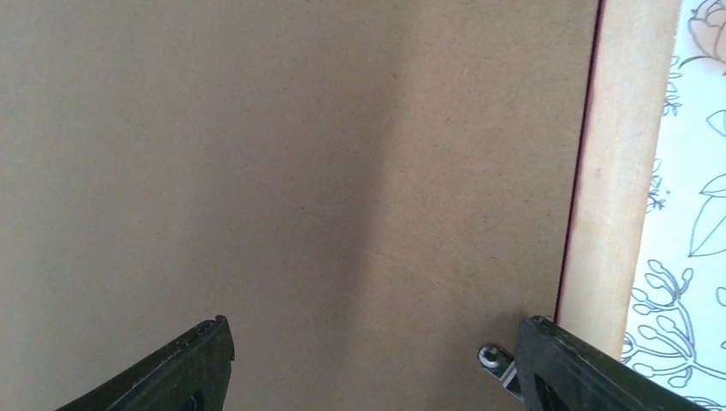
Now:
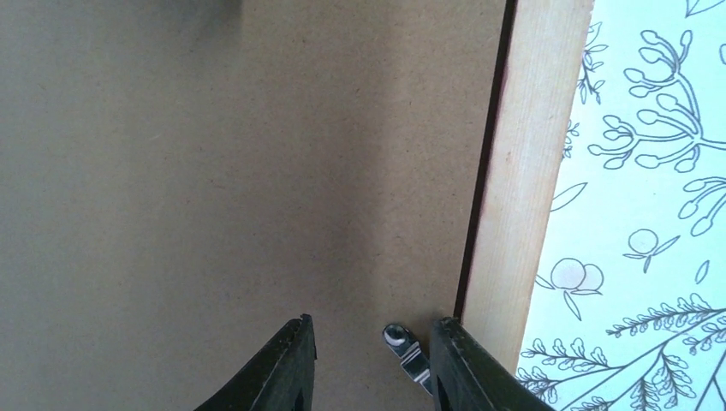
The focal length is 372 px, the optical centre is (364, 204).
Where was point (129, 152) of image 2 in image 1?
[189, 271]
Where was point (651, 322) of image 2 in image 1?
out of view
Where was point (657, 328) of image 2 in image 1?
out of view
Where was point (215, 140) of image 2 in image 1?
[265, 279]
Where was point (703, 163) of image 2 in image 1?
[695, 383]
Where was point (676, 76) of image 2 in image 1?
[676, 304]
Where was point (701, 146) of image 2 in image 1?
[694, 369]
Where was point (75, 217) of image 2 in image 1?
[133, 311]
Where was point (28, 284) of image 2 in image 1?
[81, 355]
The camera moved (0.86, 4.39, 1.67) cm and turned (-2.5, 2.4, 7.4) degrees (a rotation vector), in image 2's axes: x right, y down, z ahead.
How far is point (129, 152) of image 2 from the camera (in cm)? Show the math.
In image 1: (189, 271)
Lens distortion: small
With the camera's turn undone = (189, 271) rotated by (2.5, -2.4, -7.4) degrees = (180, 279)
Parallax in y = 279 − 152 = 127 px
Pixels from centre = 279 − 204 = 75 px
Depth = (focal length × move down − pixels from centre × move ahead) ÷ parallax = (372 × 4.39 − 75 × 1.67) ÷ 127 = (1633.08 − 125.25) ÷ 127 = 1507.83 ÷ 127 = 11.9 cm
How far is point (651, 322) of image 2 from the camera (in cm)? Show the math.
In image 1: out of view, so can't triangulate
Depth ≈ 10.1 cm
